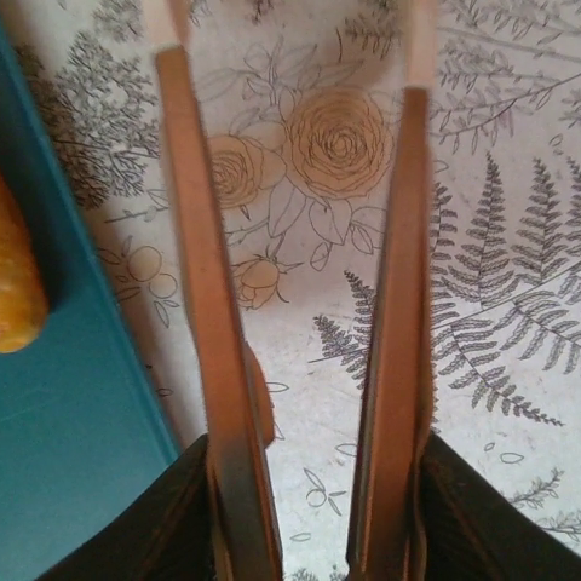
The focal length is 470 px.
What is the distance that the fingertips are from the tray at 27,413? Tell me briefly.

I estimate 11.3cm.

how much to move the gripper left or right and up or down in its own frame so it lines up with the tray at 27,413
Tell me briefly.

It's 9.6cm left and 3.4cm down in the gripper's frame.

